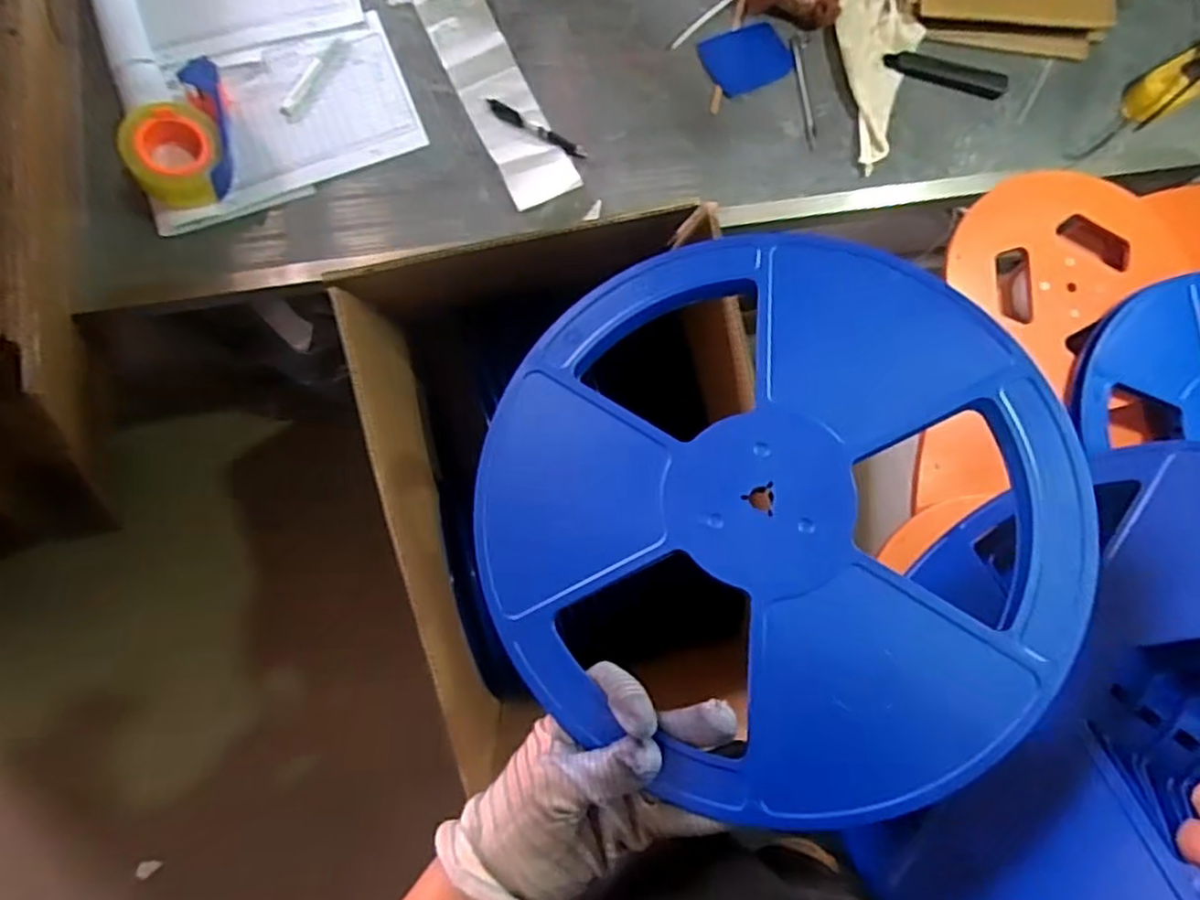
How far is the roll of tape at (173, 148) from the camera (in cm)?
77.0
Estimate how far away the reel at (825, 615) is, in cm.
37.3
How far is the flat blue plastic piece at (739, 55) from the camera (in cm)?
85.4
